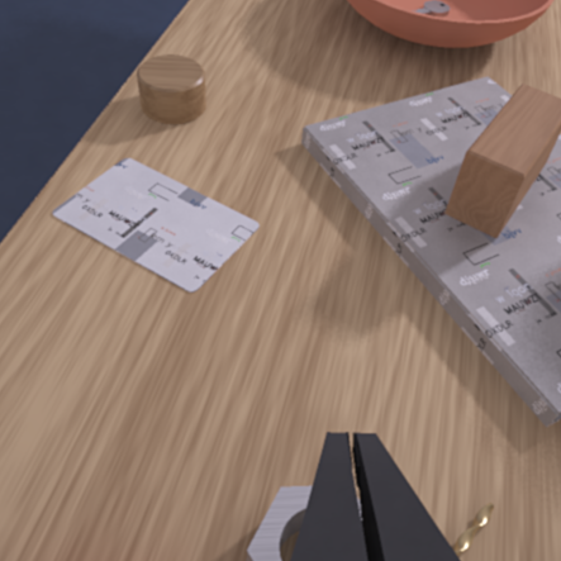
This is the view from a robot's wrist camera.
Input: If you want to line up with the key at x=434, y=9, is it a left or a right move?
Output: right
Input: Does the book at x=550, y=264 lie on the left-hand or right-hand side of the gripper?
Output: right
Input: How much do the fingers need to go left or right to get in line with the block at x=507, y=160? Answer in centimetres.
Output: right 7.7
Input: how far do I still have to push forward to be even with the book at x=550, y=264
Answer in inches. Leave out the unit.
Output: 6.2
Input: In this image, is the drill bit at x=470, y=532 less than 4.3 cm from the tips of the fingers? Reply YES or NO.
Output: NO
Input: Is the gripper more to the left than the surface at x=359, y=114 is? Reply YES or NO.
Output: YES
